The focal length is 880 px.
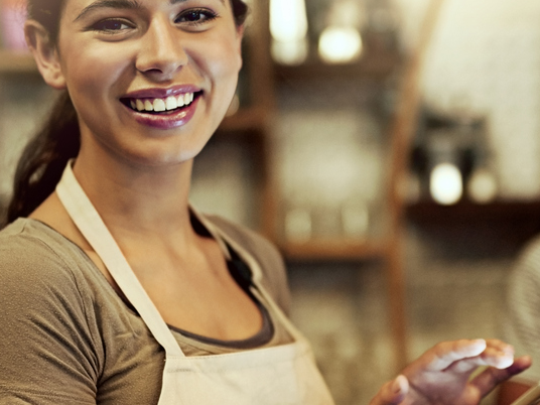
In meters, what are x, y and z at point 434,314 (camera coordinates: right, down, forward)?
(0.56, 0.39, 3.00)

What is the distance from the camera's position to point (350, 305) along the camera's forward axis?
301 centimetres

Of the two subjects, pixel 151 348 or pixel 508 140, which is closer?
pixel 151 348

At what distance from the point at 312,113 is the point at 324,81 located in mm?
121

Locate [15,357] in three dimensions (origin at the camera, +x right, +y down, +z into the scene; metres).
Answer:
(-0.22, 0.14, 0.78)

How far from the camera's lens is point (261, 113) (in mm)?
2727

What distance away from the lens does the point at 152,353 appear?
892mm

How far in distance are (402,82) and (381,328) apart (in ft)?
2.75

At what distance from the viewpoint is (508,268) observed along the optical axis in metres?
2.99

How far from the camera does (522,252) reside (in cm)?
297

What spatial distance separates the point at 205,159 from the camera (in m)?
3.00

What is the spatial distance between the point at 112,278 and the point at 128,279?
0.05 ft

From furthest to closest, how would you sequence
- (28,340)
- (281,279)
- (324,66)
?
(324,66)
(281,279)
(28,340)

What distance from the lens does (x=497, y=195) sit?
2.81m

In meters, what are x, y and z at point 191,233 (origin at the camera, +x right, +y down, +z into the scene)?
(-0.10, 0.04, 1.09)

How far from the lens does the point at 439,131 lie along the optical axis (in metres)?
2.83

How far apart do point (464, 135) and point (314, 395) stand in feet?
6.27

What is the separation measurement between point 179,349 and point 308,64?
1.94 metres

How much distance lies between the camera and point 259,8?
277 cm

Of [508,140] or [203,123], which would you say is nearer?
[203,123]

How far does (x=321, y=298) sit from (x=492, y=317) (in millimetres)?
587

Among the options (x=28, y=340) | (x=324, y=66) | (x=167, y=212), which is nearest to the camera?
(x=28, y=340)

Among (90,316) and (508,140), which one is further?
(508,140)
